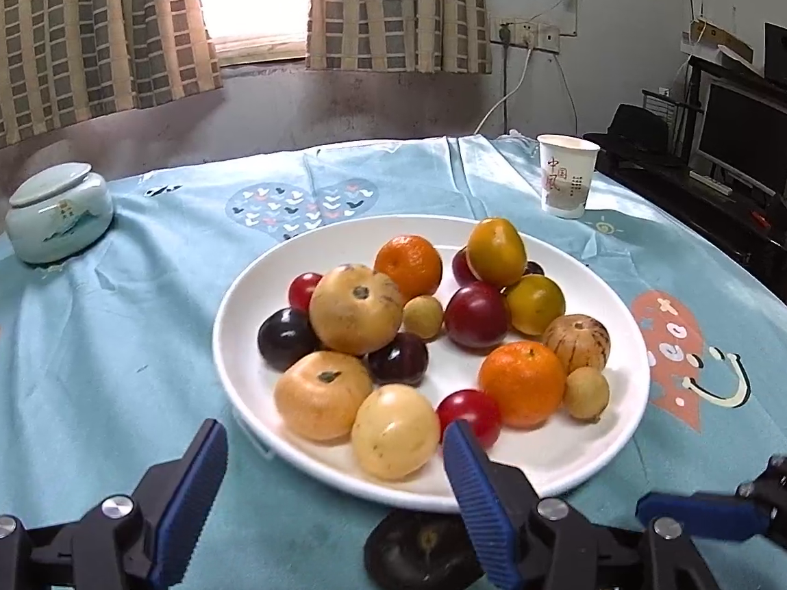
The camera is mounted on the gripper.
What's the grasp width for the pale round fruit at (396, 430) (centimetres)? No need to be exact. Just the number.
4
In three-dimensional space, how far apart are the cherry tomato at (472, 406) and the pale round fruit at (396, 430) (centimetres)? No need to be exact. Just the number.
4
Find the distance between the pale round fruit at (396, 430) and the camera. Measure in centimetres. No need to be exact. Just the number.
16
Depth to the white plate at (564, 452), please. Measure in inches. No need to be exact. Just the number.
7
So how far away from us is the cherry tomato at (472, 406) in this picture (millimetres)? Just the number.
176
